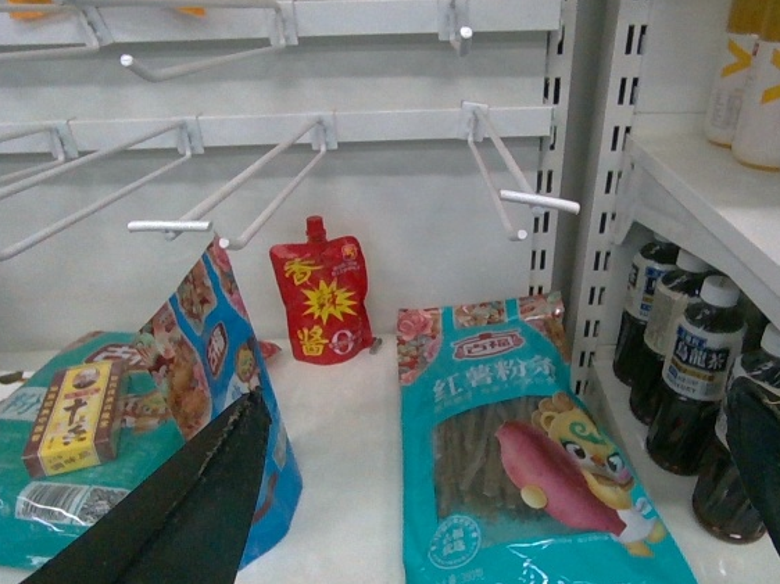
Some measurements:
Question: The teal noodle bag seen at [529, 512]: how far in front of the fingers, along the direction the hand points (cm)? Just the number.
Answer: 19.8

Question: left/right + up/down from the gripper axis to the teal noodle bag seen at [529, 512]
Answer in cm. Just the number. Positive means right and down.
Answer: [5.8, 28.5]

